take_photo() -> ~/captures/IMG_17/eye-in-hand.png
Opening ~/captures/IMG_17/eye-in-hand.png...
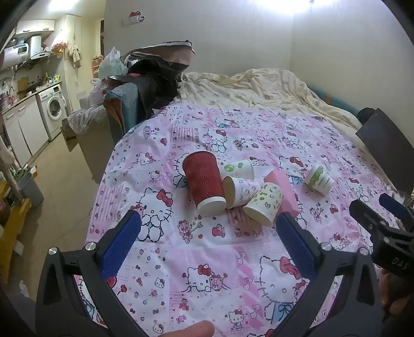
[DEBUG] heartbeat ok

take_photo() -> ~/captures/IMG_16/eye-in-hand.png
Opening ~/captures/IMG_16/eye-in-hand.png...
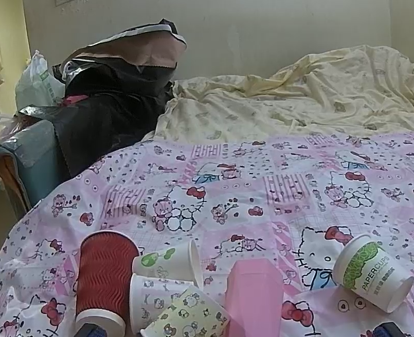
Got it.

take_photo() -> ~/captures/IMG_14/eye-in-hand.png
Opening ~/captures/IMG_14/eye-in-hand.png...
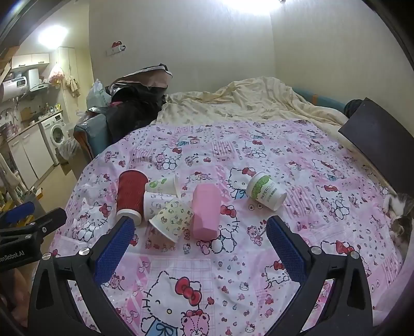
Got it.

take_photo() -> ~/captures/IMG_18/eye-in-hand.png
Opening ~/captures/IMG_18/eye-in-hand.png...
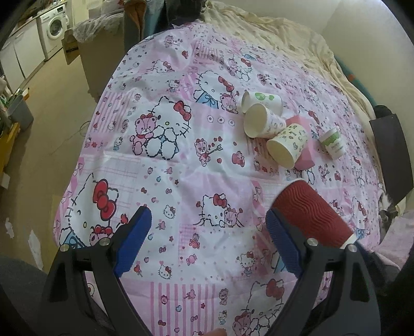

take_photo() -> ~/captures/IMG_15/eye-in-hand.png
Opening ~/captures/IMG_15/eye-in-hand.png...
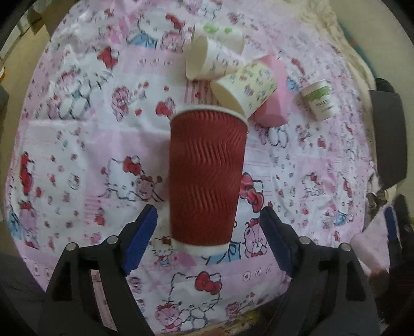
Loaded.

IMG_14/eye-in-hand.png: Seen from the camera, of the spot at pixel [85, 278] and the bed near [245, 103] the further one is the bed near [245, 103].
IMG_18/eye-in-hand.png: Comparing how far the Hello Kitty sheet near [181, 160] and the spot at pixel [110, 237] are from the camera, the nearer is the spot at pixel [110, 237].
